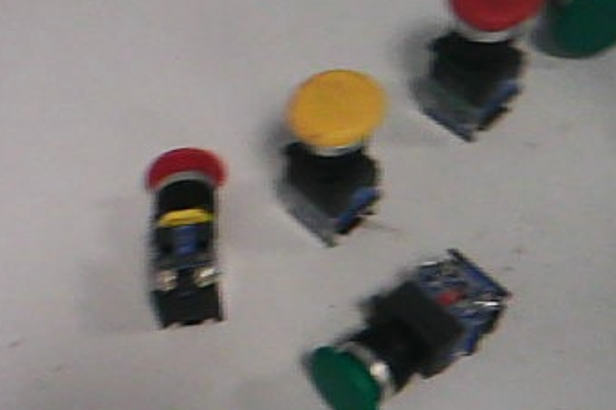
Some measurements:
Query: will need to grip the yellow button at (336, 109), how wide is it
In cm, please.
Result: 3.9cm
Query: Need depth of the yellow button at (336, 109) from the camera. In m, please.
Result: 0.364m
